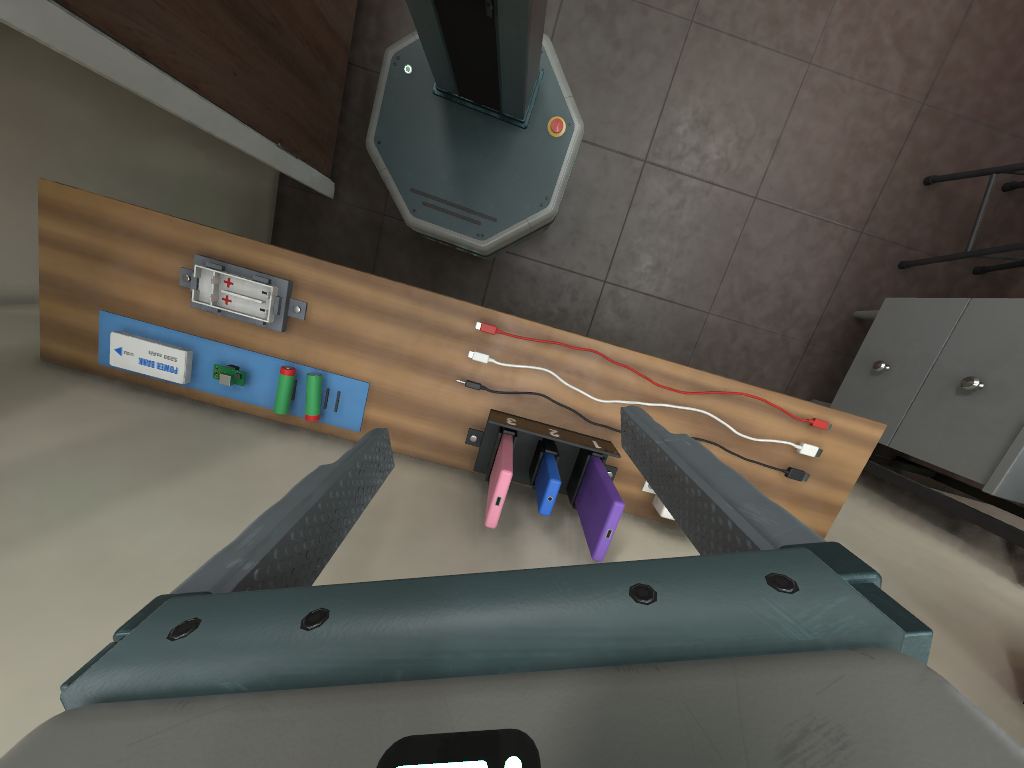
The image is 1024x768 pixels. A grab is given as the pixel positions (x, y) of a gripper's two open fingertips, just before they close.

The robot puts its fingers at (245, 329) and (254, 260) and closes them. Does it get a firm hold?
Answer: Yes

